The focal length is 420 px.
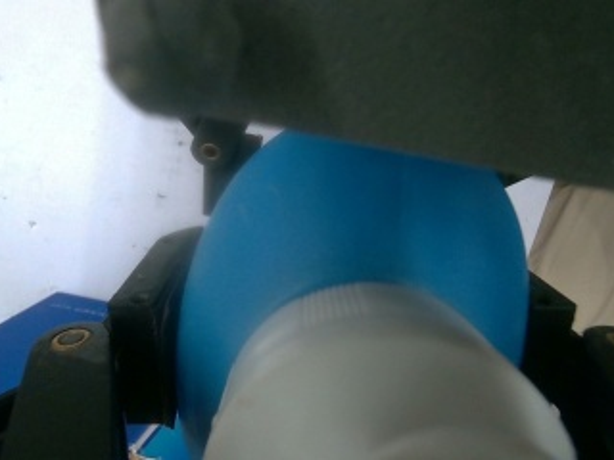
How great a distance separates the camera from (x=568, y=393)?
0.238ft

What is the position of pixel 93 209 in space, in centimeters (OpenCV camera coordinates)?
(-17.6, -1.7, 33.0)

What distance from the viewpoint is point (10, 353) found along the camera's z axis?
10.18 inches

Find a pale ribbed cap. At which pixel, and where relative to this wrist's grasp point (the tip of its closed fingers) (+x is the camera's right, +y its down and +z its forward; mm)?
[386, 382], offset (8, 9, -67)

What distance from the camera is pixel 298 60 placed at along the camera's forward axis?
0.175 ft

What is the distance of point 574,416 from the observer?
0.07 meters

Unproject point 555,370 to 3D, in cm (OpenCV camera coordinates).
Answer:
(4.5, 2.5, 7.8)

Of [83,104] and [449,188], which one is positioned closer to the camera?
[449,188]

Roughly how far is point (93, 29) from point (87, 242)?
0.553 feet

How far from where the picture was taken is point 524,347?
0.08m

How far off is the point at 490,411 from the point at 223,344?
0.04m

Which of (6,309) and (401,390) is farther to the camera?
(6,309)

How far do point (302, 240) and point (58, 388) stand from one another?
0.04m

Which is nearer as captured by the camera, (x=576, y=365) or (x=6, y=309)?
(x=576, y=365)

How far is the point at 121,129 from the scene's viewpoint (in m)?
0.32

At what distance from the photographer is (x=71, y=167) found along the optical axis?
0.32m

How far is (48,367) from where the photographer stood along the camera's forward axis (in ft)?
0.20

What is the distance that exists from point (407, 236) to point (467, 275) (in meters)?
0.01
